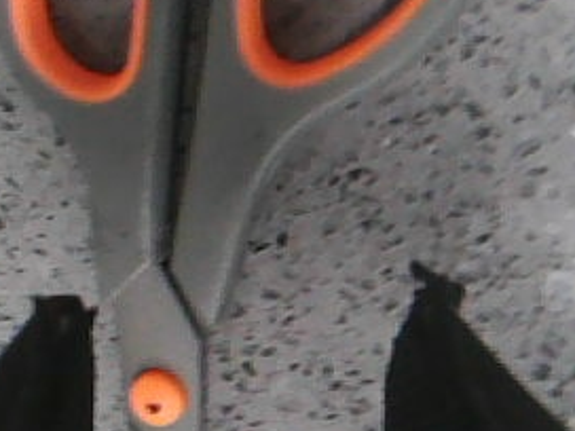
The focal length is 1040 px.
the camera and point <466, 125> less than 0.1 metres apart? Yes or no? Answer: No.
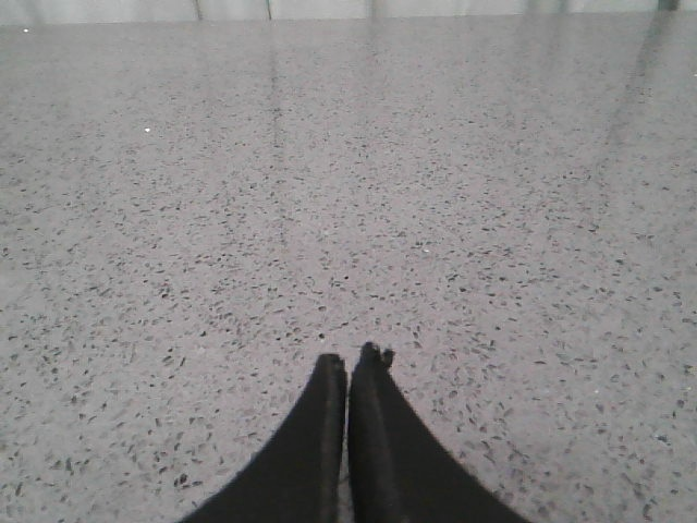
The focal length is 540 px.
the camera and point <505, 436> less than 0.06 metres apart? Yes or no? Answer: No.
